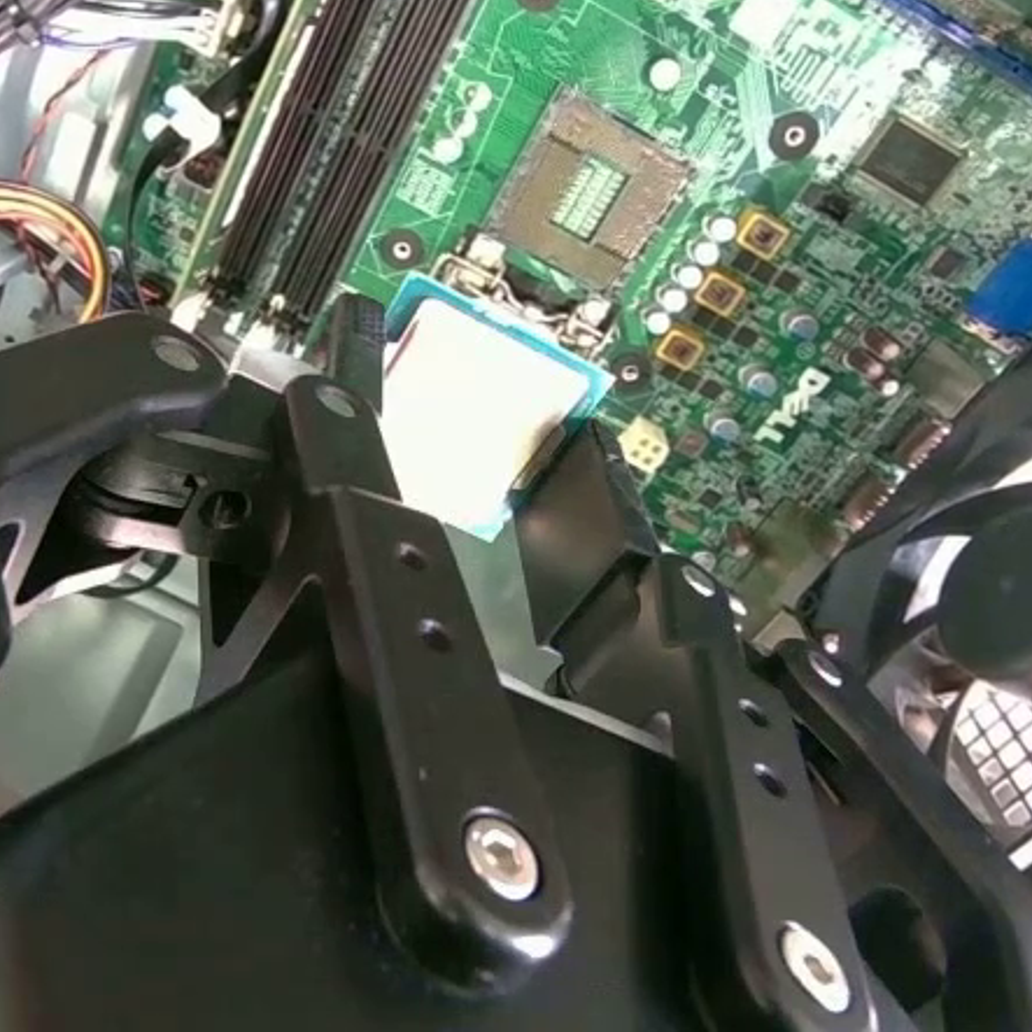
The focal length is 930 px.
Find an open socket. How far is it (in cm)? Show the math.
Location: (590, 196)
Opposite edges: (546, 263), (631, 126)
Size in the image = sqrt((631 - 546)^2 + (263 - 126)^2) = 161 px
Real size: about 4.1 cm
Distance from the camera = focal length * real size / size in the image = 930 * 4.1 / 161 = 23.7 cm
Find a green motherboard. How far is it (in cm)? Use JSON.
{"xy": [870, 357], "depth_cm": 25.8}
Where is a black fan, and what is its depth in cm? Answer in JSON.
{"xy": [1030, 613], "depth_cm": 17.1}
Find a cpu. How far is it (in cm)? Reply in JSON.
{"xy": [476, 399], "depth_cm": 15.4}
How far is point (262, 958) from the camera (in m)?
0.057
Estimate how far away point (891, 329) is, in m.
0.254
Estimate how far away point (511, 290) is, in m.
0.259
